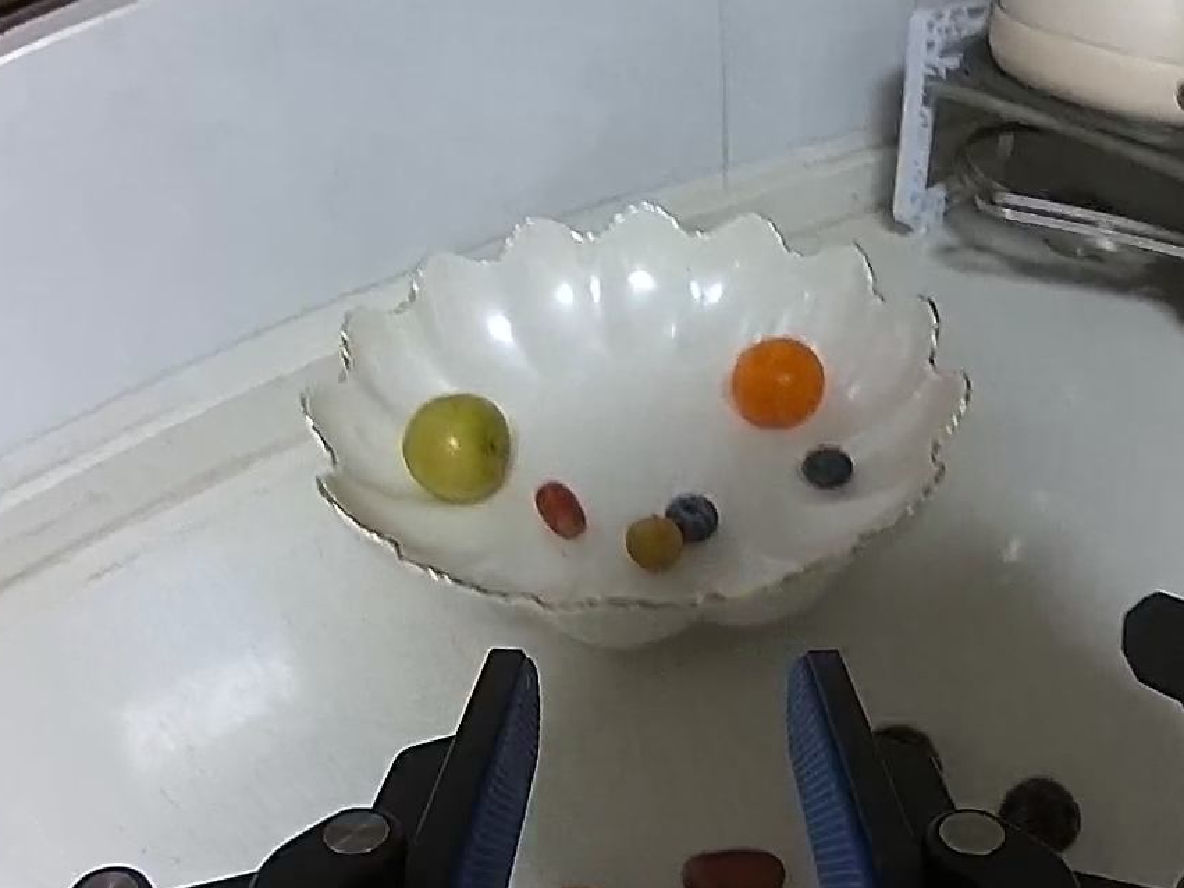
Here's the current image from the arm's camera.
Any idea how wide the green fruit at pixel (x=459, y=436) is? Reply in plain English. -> Maybe 4.8 centimetres.
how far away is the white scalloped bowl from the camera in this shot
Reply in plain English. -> 46.6 centimetres or so.
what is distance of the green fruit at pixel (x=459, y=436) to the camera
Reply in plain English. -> Depth: 36.1 centimetres.
